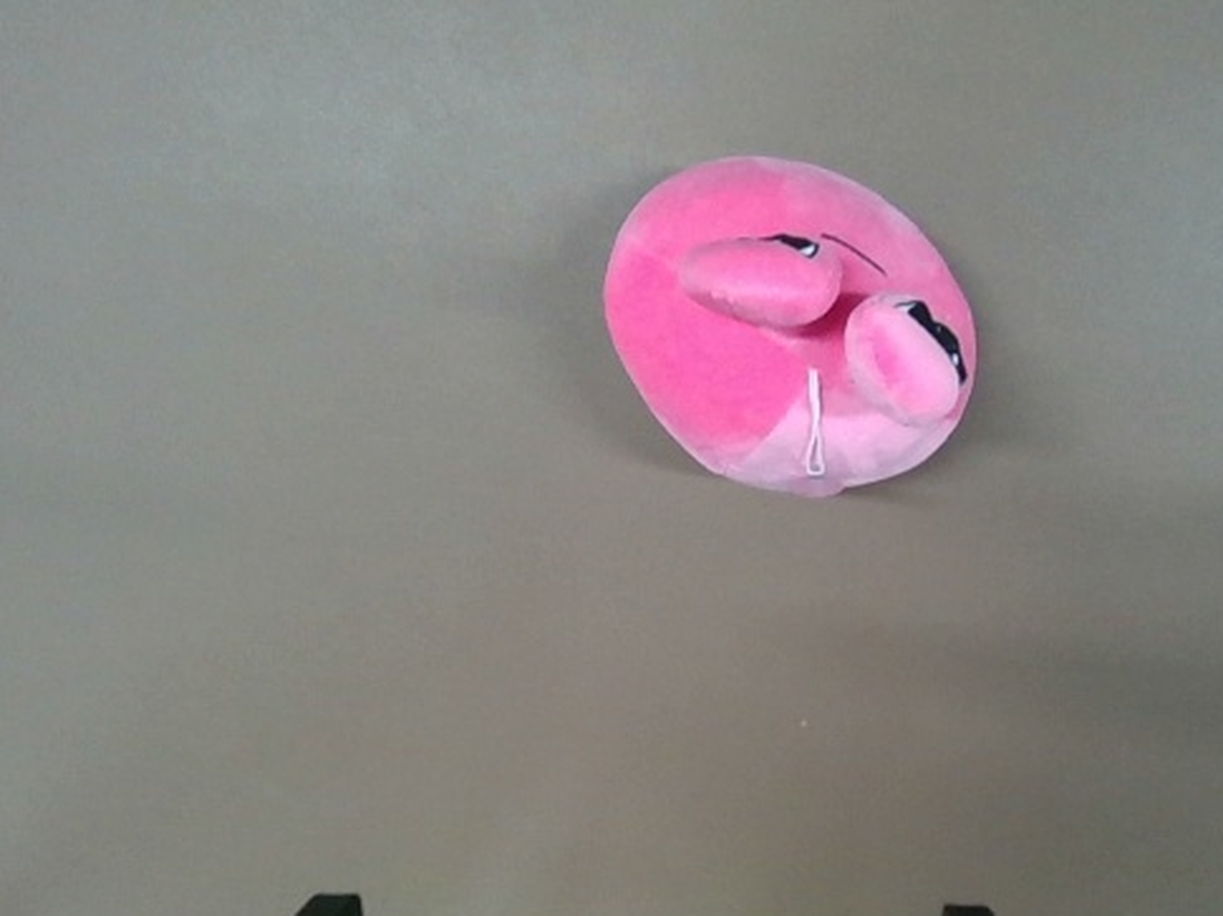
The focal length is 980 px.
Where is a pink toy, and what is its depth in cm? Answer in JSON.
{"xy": [793, 326], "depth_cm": 40.6}
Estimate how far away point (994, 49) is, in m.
0.499
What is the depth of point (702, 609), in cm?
59.9
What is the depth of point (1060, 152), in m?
0.511
